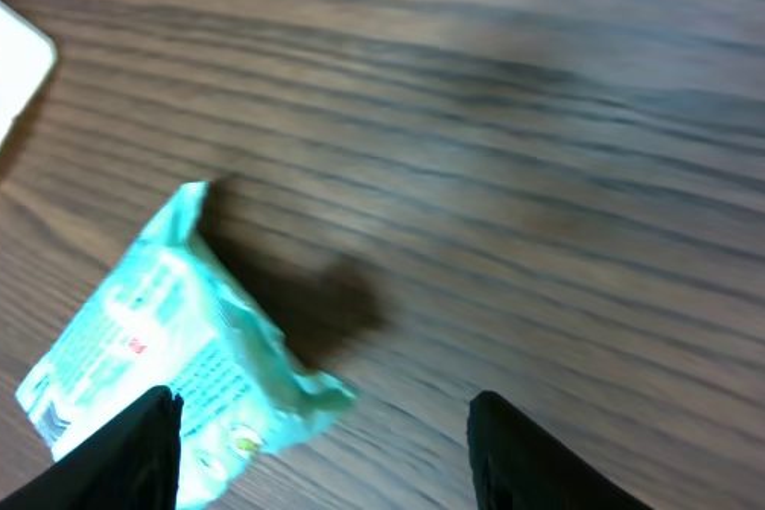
Is the barcode located on the left relative to the gripper in this image? Answer: Yes.
Is the green packet on the gripper's right or left side? Answer: left
Is the barcode still farther away than 4 inches along the line the tool tip is pointing? Answer: No.
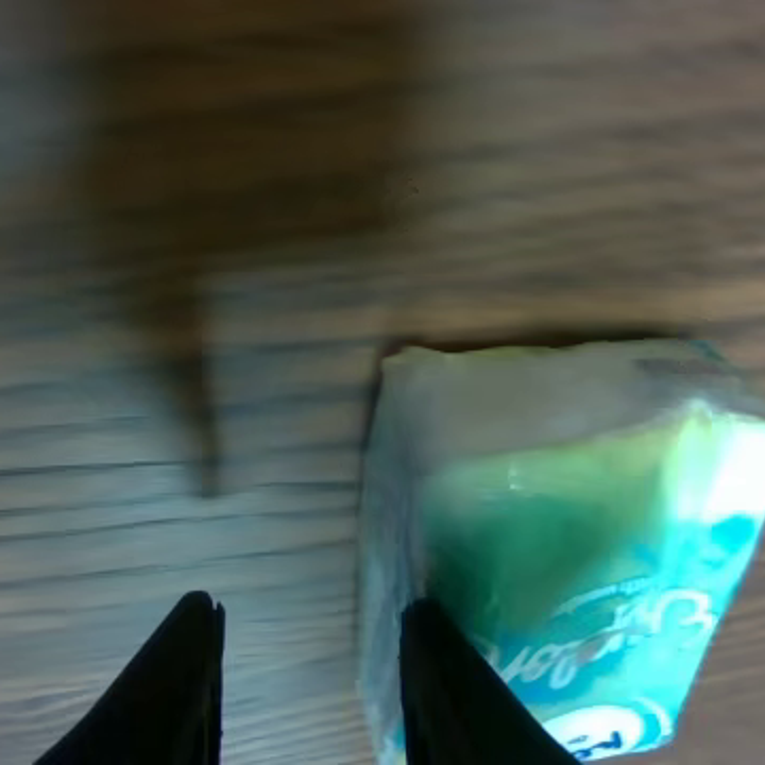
Is the green-and-white tissue pack located on the left relative to the gripper in this image? Answer: No.
